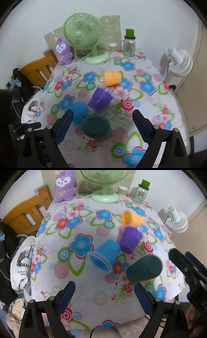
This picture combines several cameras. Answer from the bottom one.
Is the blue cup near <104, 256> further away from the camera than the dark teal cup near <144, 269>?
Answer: Yes.
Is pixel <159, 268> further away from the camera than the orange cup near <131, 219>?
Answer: No.
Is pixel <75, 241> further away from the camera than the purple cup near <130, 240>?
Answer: Yes.
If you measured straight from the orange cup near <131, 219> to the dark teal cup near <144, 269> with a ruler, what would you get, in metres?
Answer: 0.194 m.
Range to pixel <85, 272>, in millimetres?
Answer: 233 mm.
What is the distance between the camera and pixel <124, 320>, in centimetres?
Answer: 19.5 cm.
